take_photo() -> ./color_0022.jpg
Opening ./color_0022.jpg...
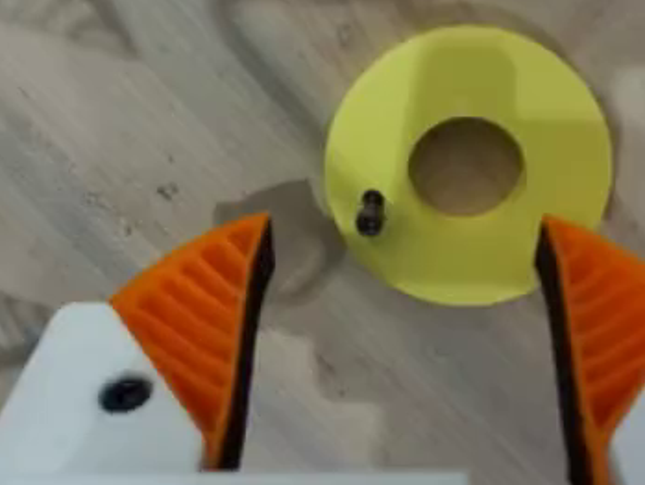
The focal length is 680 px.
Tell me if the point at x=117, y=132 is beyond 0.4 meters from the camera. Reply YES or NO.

NO

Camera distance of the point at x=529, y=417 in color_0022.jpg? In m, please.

0.252 meters

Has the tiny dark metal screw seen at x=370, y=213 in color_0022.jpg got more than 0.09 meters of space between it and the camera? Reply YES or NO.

YES

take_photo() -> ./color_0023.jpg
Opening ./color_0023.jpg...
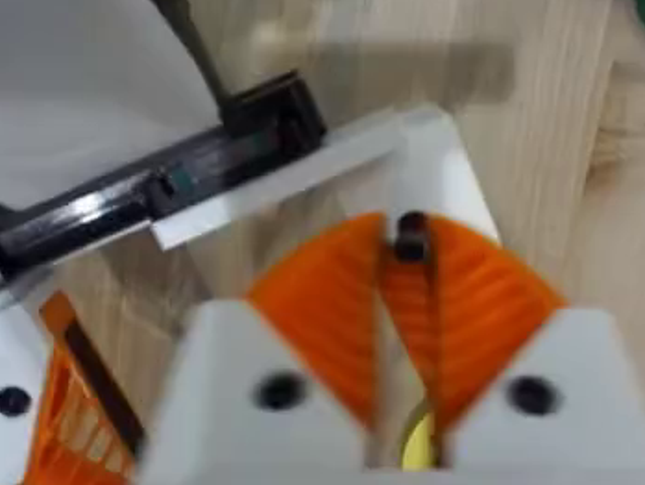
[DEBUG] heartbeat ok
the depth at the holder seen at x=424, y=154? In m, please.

0.190 meters

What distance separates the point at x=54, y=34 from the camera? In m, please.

0.120 meters

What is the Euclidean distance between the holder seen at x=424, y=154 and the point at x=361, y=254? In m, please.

0.034 meters

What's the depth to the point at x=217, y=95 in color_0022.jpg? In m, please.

0.230 meters

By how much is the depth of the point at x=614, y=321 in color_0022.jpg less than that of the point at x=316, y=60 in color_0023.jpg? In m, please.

0.200 meters

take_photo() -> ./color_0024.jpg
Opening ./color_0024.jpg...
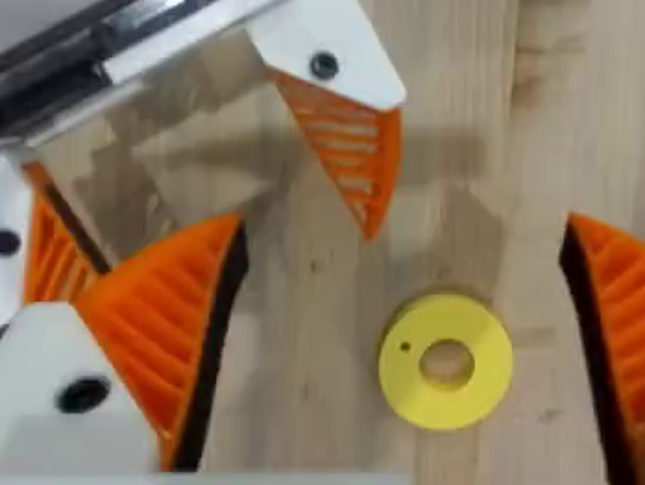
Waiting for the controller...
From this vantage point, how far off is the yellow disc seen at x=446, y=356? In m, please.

0.448 meters

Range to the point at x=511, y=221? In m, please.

0.439 meters

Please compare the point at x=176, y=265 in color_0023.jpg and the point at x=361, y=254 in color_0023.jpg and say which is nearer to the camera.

The point at x=361, y=254 in color_0023.jpg

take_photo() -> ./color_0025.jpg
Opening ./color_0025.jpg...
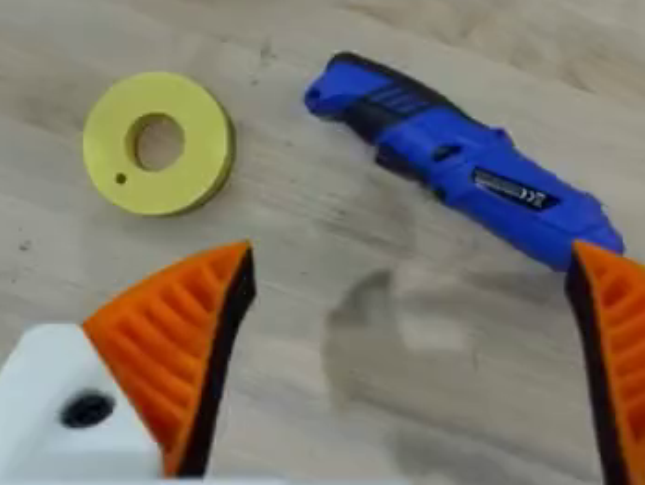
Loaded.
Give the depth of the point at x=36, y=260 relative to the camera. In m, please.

0.444 meters

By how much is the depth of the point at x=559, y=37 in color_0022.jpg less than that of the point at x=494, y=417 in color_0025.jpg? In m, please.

0.201 meters

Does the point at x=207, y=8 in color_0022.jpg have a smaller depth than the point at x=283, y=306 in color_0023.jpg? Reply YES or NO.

NO

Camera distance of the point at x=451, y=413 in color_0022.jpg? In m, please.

0.256 meters

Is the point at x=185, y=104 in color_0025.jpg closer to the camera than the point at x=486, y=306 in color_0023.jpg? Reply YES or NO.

NO

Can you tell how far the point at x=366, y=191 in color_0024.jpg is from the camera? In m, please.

0.264 meters

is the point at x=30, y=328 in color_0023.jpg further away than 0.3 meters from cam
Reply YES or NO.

NO

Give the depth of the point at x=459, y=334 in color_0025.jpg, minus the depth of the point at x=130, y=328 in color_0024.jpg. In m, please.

0.267 meters

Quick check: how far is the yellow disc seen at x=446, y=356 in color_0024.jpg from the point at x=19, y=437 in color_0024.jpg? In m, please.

0.358 meters

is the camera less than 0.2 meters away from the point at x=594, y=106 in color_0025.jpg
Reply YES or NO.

NO

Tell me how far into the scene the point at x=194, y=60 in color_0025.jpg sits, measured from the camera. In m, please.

0.444 meters

